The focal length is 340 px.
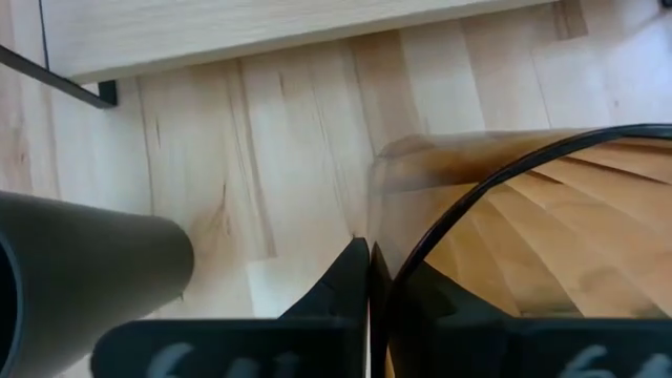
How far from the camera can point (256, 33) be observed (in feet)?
0.619

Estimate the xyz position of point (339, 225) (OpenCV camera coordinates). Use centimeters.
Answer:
(0.0, 2.1, 22.5)

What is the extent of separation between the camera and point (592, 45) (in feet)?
0.767

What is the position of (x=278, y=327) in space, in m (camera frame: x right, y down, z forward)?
(-0.006, 0.014, 0.035)

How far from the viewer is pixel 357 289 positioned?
70 millimetres

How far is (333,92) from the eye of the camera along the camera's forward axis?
0.232 meters

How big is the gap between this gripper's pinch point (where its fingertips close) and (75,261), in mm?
100

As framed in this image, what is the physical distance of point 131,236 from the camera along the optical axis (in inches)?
6.29

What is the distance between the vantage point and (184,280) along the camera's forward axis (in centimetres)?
21.0

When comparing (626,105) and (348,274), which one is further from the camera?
(626,105)

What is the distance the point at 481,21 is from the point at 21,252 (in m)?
0.272

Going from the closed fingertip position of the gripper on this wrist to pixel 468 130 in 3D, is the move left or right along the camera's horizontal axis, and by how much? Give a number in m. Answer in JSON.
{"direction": "right", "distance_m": 0.077}

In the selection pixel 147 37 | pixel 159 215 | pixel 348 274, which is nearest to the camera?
pixel 348 274

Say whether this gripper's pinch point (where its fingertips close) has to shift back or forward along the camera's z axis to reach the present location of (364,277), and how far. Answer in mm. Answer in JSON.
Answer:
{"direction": "back", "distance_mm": 33}

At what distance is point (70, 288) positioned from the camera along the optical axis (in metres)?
0.110

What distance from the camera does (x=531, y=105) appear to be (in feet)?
0.757

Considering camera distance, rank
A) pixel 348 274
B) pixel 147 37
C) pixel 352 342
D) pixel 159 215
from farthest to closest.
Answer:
pixel 159 215 > pixel 147 37 > pixel 348 274 > pixel 352 342

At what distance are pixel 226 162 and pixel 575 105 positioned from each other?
9.49 inches

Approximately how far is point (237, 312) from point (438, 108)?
0.622 ft

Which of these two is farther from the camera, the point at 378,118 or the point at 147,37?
the point at 378,118

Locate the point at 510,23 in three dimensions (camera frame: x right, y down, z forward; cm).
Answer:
(12.0, -11.8, 23.5)

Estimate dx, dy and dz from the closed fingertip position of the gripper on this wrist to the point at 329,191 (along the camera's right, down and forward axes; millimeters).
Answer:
(-17, -20, 117)

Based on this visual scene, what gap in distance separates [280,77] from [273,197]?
0.272 ft

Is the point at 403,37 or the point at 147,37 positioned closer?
the point at 147,37

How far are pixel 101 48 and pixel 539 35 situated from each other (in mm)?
277

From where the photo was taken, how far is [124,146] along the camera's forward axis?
0.750 feet

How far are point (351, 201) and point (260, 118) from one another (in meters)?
0.083
